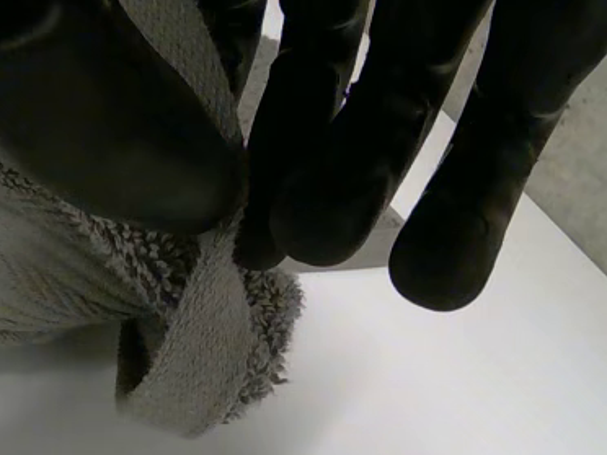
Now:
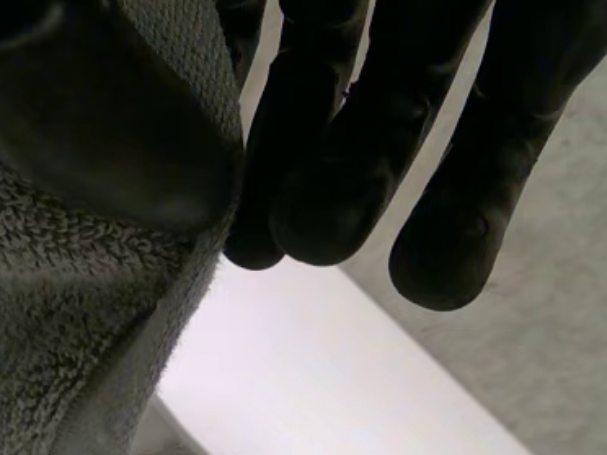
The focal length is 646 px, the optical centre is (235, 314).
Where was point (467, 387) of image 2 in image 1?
out of view
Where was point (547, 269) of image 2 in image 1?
out of view
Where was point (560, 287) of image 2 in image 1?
out of view
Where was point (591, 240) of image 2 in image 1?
out of view
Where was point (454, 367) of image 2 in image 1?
out of view
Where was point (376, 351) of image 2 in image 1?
out of view
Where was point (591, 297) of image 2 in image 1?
out of view
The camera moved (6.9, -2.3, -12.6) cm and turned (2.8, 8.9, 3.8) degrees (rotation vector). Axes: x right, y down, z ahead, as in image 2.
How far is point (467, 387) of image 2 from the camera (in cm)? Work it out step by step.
Match in image 1: out of view, so can't triangulate
Depth by eye ≈ 75.3 cm
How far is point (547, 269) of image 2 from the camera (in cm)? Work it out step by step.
Match in image 1: out of view, so can't triangulate
Depth by eye ≈ 68.3 cm
